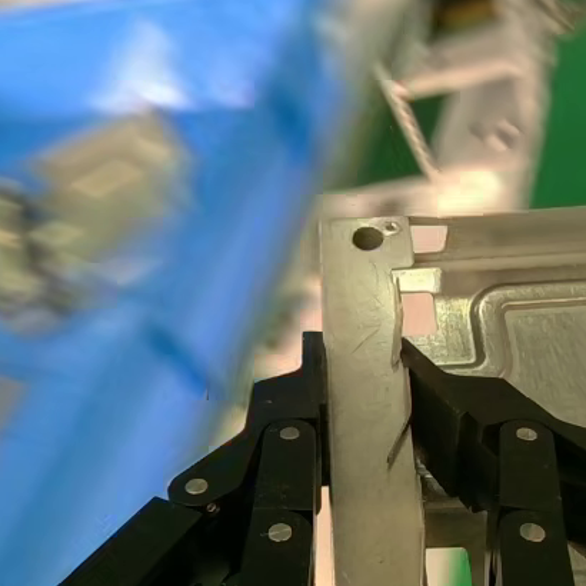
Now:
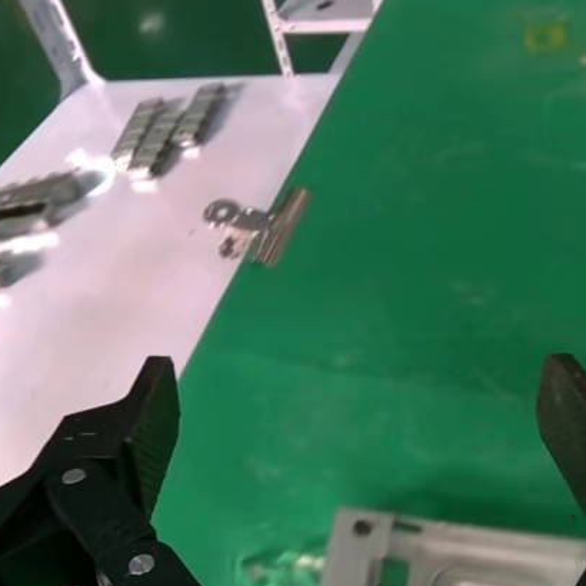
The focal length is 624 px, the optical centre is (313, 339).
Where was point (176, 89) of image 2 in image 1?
[343, 203]
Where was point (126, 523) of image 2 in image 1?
on the gripper
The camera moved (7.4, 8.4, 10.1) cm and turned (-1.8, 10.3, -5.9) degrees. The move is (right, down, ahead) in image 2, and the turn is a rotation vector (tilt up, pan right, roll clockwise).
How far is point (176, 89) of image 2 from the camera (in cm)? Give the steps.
Match in image 1: (343, 203)
Lens distortion: small
With the camera's turn undone = (343, 203) rotated by (1.8, -10.3, 5.9) degrees = (245, 180)
Parallax in y = 180 − 89 = 91 px
Pixels from centre = 180 − 339 = -159 px
Depth = (focal length × move down − pixels from centre × move ahead) ÷ parallax = (624 × 8.4 − (-159) × 10.1) ÷ 91 = (5241.6 − (-1605.9)) ÷ 91 = 6847.5 ÷ 91 = 75.2 cm
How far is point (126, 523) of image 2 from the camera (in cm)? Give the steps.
Match in image 1: it moves with the camera, so can't triangulate
Estimated depth ≈ 9.8 cm
